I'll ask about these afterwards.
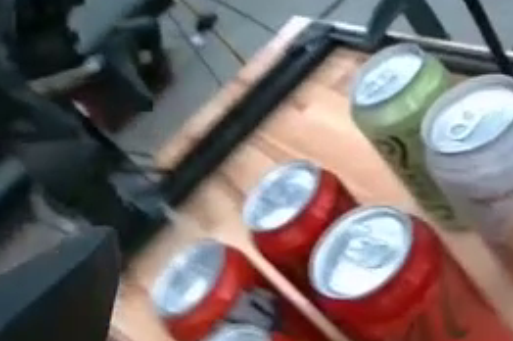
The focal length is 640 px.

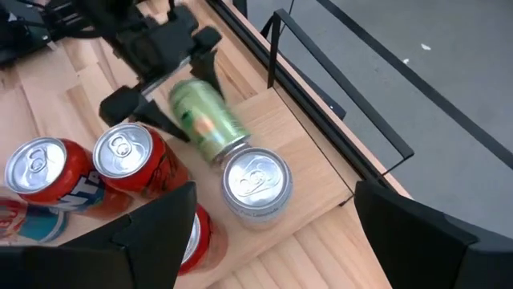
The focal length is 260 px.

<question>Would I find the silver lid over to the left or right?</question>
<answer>left</answer>
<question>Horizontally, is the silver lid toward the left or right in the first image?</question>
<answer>right</answer>
